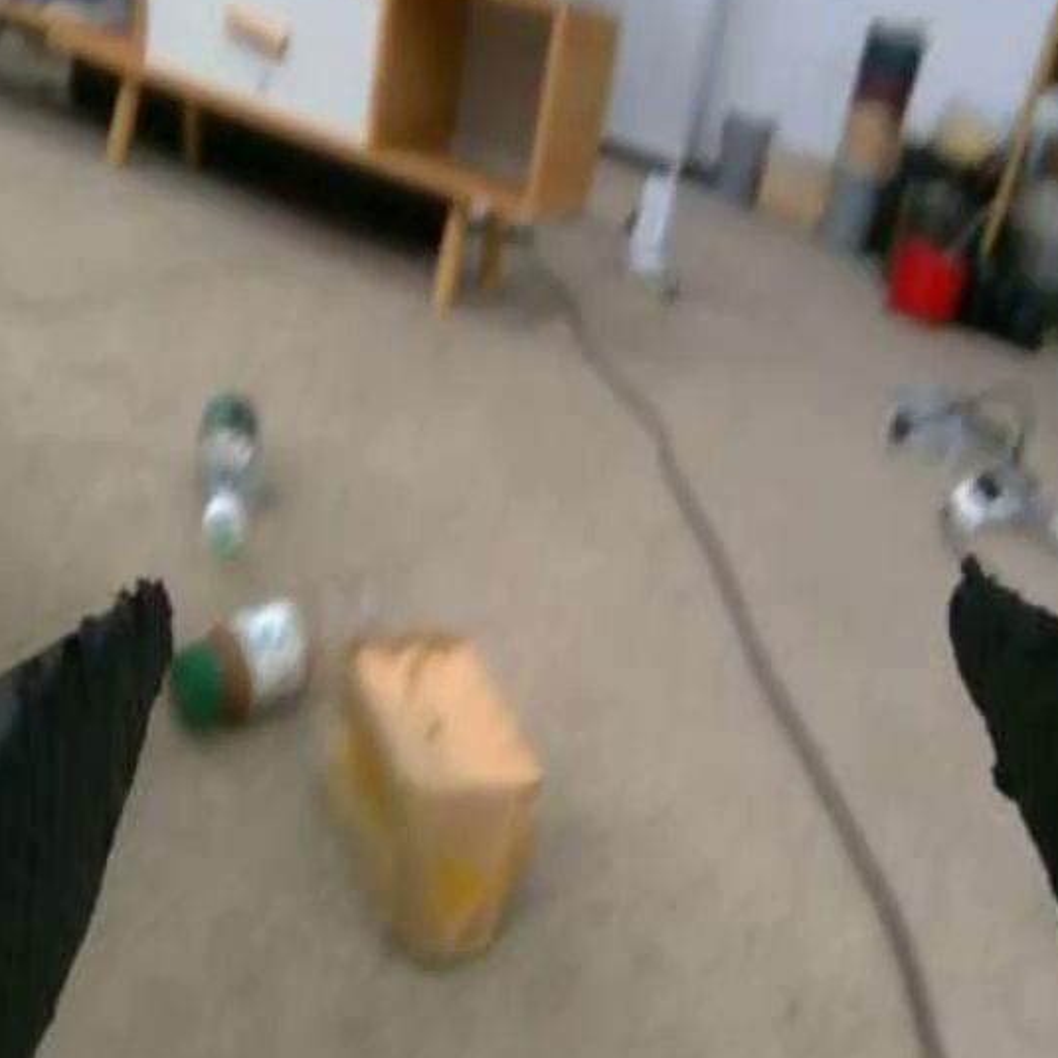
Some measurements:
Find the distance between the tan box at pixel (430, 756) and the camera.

Its depth is about 54.9 cm.

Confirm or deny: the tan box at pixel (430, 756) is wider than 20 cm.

no

